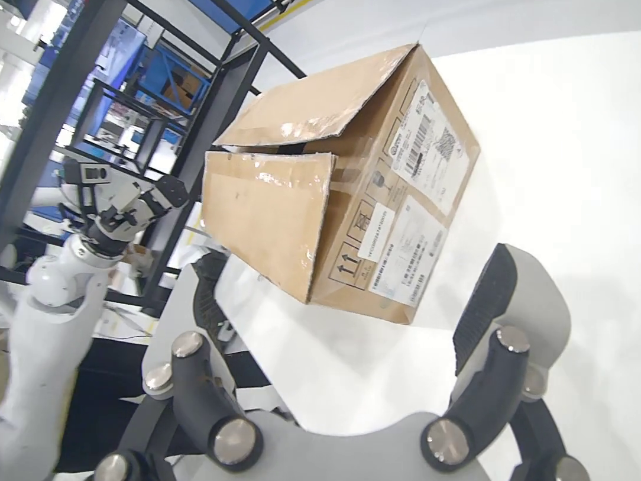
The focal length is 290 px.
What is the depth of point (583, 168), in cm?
26.7
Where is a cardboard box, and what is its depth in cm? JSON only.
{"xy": [346, 224], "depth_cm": 23.6}
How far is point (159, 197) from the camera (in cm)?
47.8
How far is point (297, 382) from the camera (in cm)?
44.5
